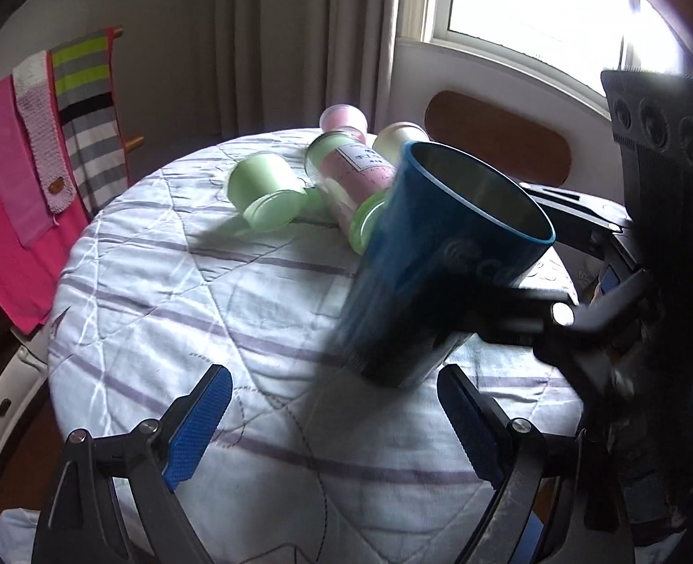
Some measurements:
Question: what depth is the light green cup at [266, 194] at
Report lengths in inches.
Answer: About 8.0 in

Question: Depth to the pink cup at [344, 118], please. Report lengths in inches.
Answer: About 13.0 in

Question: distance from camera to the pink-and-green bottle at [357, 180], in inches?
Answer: About 7.6 in

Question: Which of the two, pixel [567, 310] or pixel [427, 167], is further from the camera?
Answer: Pixel [427, 167]

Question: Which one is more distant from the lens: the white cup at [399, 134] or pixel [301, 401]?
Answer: The white cup at [399, 134]

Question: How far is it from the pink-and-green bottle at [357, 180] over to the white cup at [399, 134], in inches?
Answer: About 4.9 in

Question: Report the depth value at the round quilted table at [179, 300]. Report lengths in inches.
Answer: About 6.8 in

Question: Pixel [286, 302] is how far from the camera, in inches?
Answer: About 7.2 in

